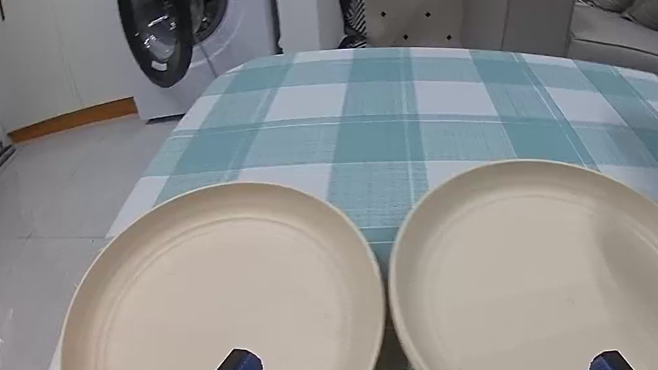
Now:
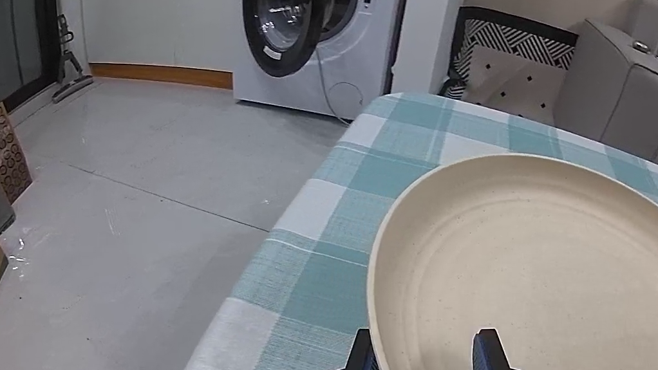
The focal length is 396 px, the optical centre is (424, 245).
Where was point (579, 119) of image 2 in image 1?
[480, 40]
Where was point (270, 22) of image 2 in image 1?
[152, 36]
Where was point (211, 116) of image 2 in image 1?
[124, 145]
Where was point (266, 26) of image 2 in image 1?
[149, 41]
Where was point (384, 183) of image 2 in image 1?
[204, 159]
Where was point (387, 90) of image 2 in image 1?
hidden
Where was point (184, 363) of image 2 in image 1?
out of view
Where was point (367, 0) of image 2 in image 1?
out of view
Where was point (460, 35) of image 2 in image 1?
out of view
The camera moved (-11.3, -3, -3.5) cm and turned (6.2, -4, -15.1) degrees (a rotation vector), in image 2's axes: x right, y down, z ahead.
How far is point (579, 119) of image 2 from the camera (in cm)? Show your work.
Same point in image 1: (480, 40)
Lens distortion: too large to triangulate
Depth by eye ≈ 124.6 cm
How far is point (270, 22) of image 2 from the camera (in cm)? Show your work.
Same point in image 1: (152, 36)
Lens distortion: too large to triangulate
Depth by eye ≈ 107.7 cm
